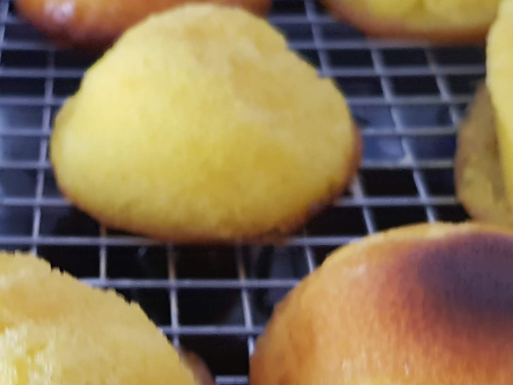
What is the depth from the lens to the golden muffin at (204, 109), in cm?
24.9
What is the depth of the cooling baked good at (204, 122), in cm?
24.9
